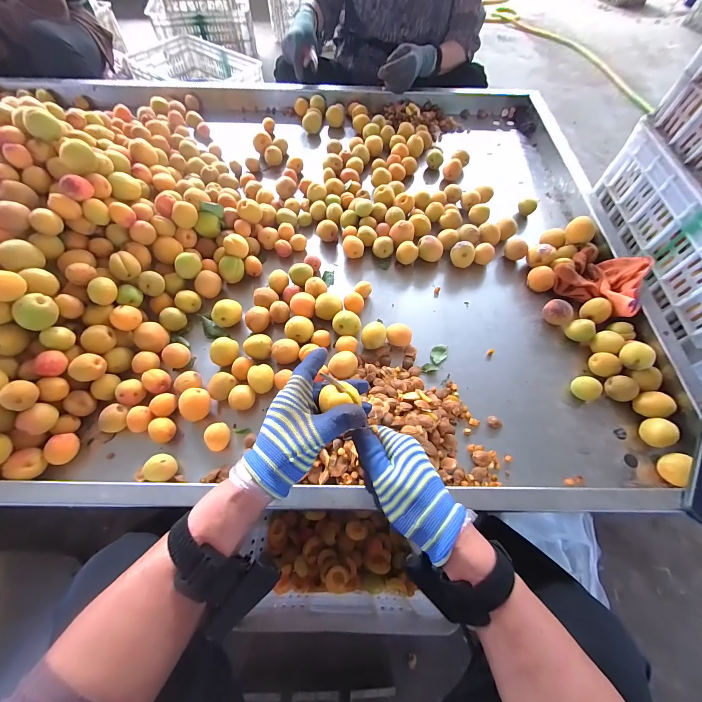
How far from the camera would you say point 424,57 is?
839 mm

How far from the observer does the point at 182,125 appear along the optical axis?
0.790 m

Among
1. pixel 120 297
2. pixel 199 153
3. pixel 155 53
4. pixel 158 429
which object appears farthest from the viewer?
pixel 155 53

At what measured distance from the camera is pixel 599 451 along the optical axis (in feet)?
1.485

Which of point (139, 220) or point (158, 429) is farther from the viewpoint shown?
point (139, 220)

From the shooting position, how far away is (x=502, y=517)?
680 mm

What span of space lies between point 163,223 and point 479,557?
64.9cm

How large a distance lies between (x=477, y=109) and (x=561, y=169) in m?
0.314

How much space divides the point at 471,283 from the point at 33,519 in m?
1.072

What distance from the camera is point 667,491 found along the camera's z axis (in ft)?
1.246

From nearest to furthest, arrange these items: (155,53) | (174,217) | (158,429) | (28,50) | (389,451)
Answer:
(389,451)
(158,429)
(174,217)
(28,50)
(155,53)

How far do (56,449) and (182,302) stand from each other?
0.866ft

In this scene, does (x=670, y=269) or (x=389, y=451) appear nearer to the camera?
(x=389, y=451)

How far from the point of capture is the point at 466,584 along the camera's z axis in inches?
10.29

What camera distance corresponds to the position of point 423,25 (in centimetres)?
86.9

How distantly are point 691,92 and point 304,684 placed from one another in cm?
129.0

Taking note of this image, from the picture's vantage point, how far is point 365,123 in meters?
0.783

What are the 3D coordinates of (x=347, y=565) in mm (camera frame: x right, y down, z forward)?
(-6, 408, 593)

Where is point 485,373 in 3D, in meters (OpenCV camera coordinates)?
(0.225, 0.038, 0.523)

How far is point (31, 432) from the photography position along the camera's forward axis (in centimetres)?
40.8

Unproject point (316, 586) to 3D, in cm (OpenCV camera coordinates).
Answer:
(-6.6, 44.8, 59.2)

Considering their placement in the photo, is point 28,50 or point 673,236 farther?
point 28,50

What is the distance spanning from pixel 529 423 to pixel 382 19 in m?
1.139
